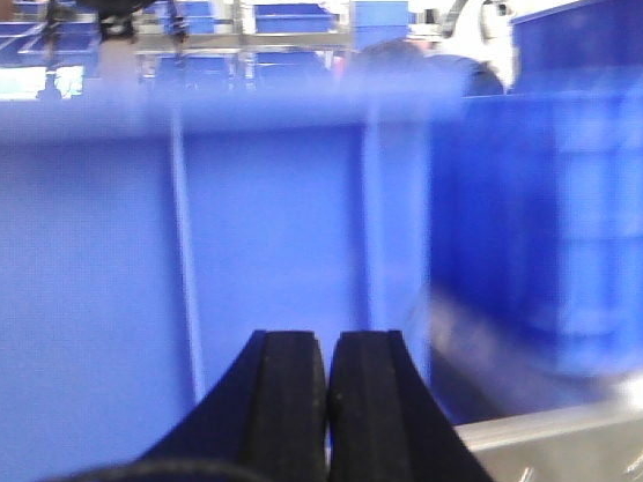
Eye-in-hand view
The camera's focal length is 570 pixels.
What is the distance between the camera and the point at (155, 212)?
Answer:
Approximately 20.1cm.
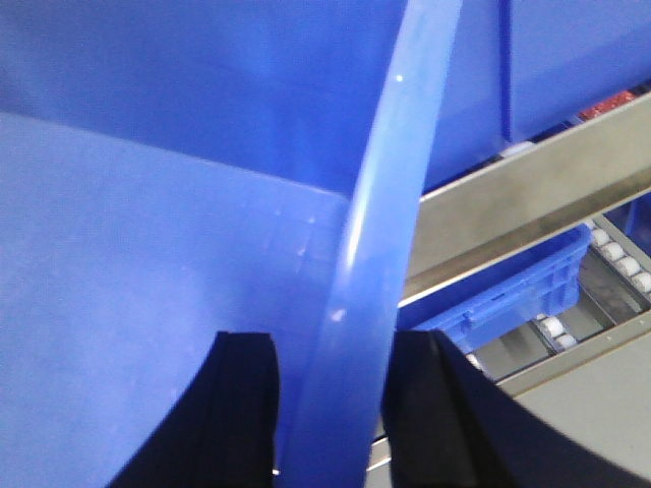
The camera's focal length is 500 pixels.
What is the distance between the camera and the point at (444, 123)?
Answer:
Approximately 27.7cm.
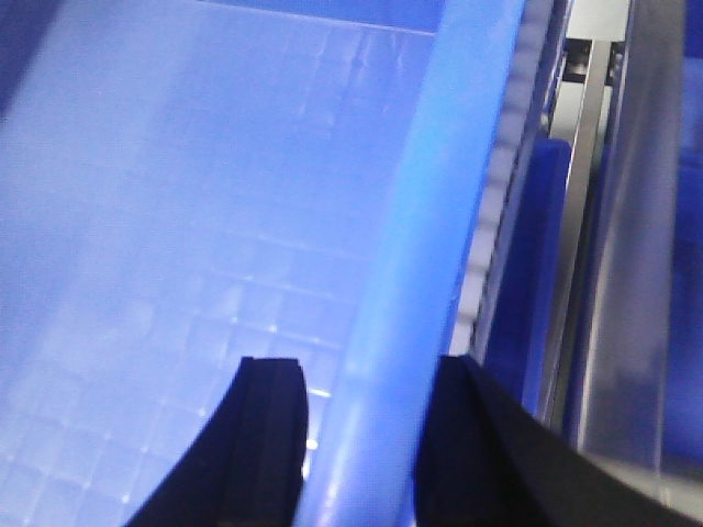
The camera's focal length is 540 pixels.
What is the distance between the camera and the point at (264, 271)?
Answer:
Approximately 26.3cm.
